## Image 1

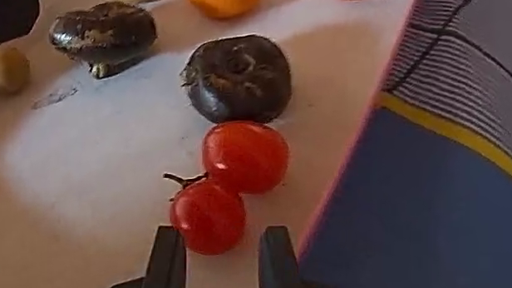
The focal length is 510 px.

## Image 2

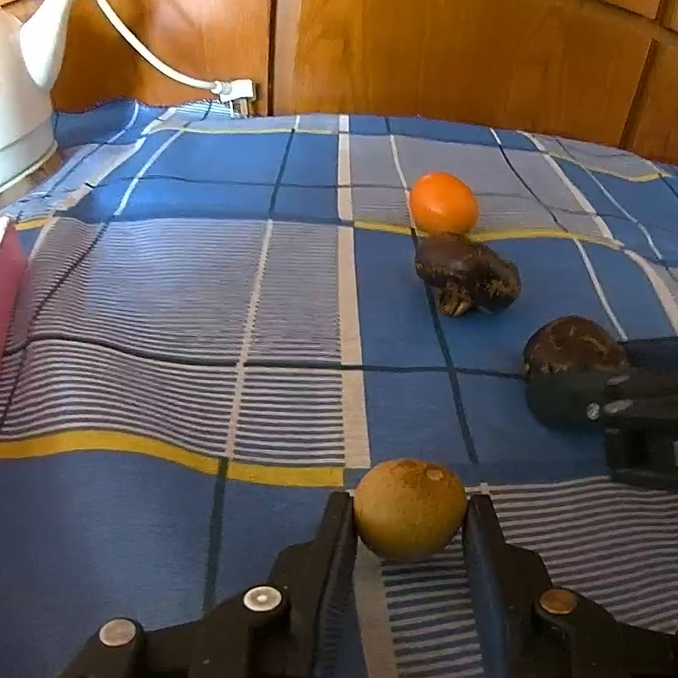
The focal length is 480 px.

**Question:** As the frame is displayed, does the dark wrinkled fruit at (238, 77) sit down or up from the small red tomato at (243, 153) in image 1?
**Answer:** up

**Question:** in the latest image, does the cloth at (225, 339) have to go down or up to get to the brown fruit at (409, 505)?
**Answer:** down

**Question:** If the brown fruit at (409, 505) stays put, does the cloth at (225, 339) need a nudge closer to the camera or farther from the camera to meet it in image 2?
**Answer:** closer

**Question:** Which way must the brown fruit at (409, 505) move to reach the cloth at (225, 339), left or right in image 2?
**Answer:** left

